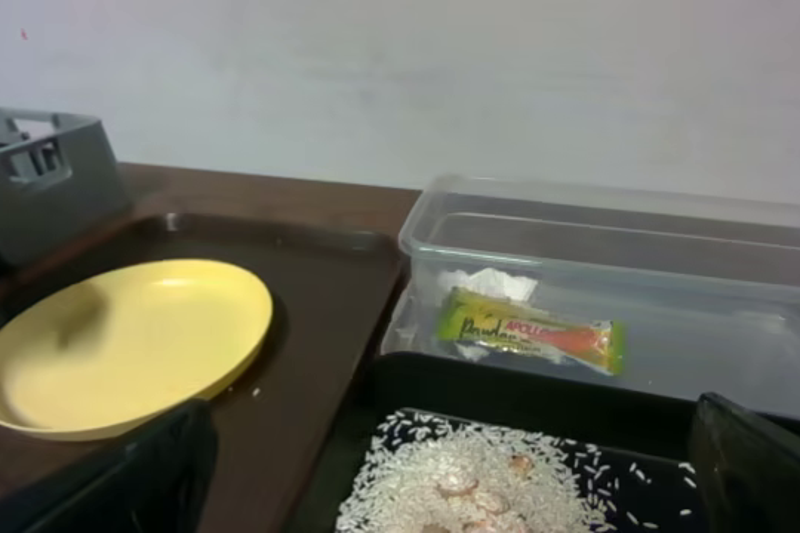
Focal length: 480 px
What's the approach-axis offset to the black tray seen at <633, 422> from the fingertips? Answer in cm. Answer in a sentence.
Moving straight along its axis, the tool tip reaches the level of the black tray seen at <633, 422> after 14.2 cm.
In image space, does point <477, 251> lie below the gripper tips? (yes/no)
No.
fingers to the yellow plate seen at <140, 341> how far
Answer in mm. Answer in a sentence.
The gap from the gripper tips to the yellow plate seen at <140, 341> is around 343 mm.
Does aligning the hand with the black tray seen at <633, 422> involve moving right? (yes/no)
Yes.
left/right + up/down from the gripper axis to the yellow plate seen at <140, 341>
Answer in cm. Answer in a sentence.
Aligning the claw with the yellow plate seen at <140, 341> in the gripper frame takes 22.6 cm left and 12.8 cm down.
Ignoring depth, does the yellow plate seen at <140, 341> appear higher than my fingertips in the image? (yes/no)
Yes.
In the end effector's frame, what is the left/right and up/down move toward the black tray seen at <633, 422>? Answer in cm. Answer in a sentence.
To center the black tray seen at <633, 422> on the tool axis, the gripper moves 10.9 cm right and 12.7 cm down.
